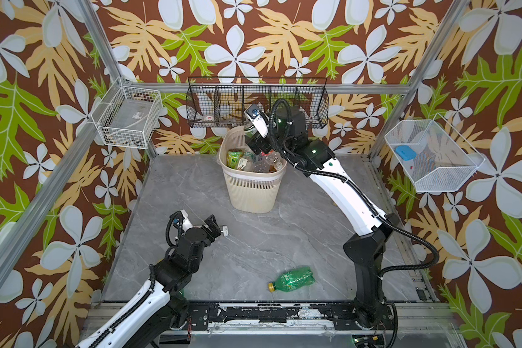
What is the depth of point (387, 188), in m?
1.141
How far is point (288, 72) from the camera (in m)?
0.909
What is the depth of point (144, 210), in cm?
102.0
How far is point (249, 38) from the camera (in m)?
0.811
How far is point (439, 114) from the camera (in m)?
0.805
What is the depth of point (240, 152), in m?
0.893
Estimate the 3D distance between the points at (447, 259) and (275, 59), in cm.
93.8
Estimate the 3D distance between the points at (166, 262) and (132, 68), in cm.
76.0
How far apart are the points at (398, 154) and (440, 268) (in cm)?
42.8
